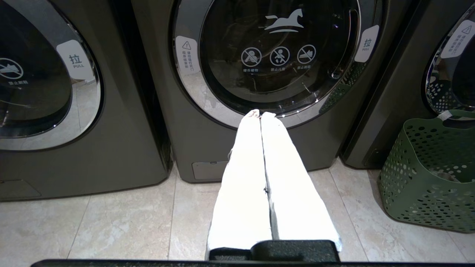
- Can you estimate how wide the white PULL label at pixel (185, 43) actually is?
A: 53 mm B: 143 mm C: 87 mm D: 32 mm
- A
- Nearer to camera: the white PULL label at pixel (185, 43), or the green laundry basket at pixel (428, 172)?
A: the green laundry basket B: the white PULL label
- B
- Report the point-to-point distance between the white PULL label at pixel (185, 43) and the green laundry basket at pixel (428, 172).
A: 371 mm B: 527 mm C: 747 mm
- C
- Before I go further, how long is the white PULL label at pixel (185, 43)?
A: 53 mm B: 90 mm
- B
